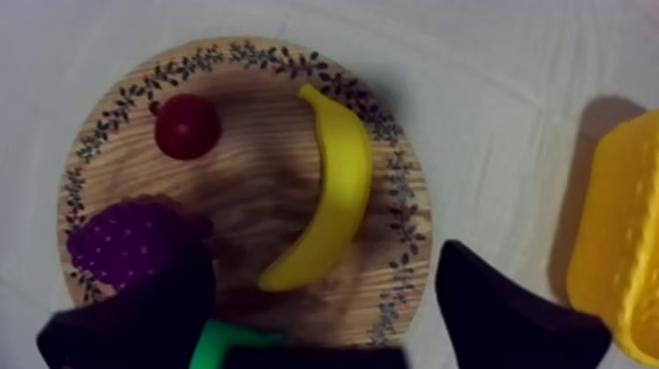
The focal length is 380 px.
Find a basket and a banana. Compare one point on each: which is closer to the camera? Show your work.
Basket: at (619, 256), depth: about 21.7 cm
Banana: at (334, 186), depth: about 24.7 cm
Depths: 21.7 < 24.7
Closer: basket
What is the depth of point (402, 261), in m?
0.277
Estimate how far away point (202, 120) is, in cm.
24.2
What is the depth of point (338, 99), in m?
0.274
